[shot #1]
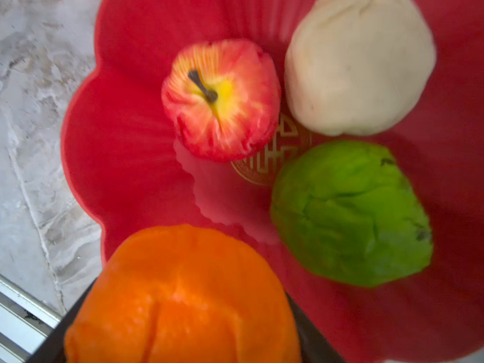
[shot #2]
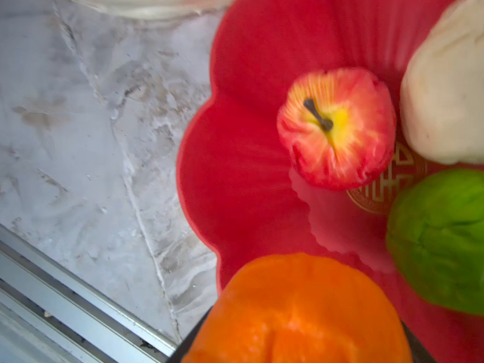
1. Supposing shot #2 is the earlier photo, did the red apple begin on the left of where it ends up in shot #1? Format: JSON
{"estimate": "no"}
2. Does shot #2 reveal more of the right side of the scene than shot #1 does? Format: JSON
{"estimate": "no"}
